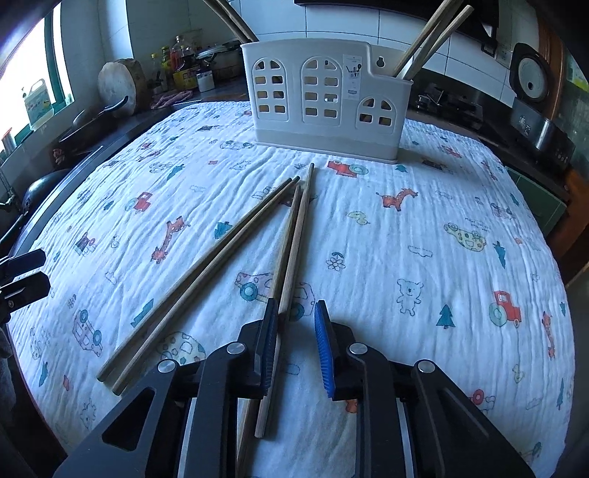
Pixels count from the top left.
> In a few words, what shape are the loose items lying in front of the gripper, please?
Long, thin and straight
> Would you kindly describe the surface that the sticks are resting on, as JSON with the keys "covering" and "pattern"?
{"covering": "white cloth", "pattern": "small animals, trees and vehicles"}
> For point (442, 210) and point (131, 352), whose distance to the camera is larger? Reply in plain English.
Point (442, 210), I'd say.
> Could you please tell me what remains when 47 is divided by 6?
A remainder of 5
> Who's closer to the camera, point (148, 89) or the holder @ (324, 95)? Reply in plain English.
The holder @ (324, 95), by the look of it.
> Point (284, 270) closer than point (250, 63)? (Y/N)
Y.
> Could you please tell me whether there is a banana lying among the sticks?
No, there is no banana lying among the sticks.
